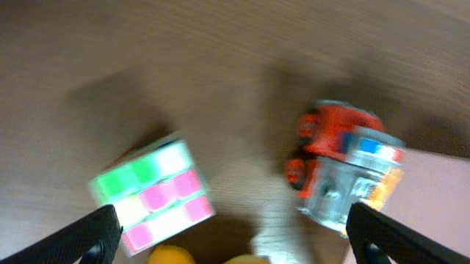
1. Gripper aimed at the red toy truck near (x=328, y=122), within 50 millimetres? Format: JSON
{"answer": false}
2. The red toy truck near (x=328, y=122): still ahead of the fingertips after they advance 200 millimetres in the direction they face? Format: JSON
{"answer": false}
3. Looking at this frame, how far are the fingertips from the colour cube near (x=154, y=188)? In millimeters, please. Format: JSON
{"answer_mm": 75}
